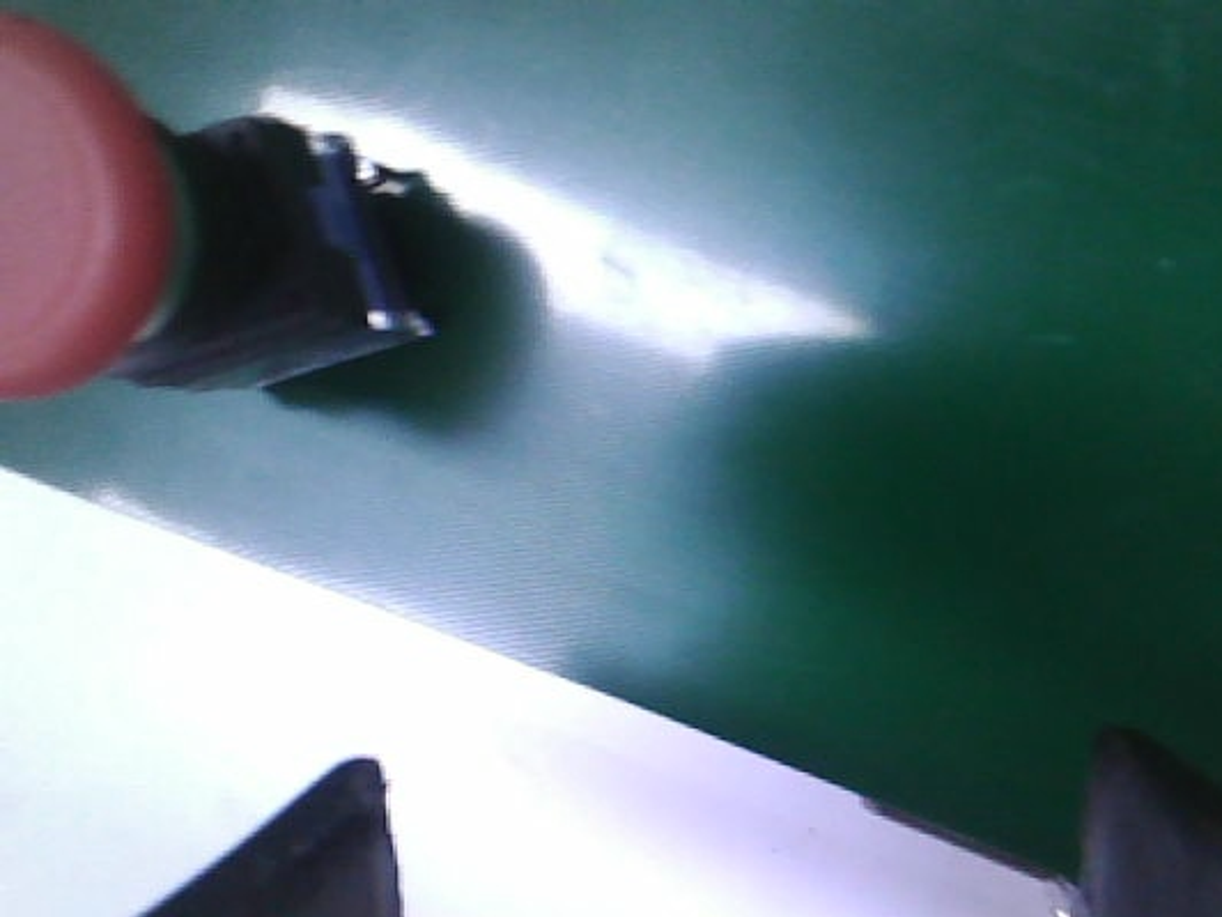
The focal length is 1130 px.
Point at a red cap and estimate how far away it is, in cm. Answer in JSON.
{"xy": [83, 166], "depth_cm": 11.0}
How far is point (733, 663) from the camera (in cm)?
18.7
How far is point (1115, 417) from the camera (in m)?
0.177
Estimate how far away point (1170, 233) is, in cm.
17.2
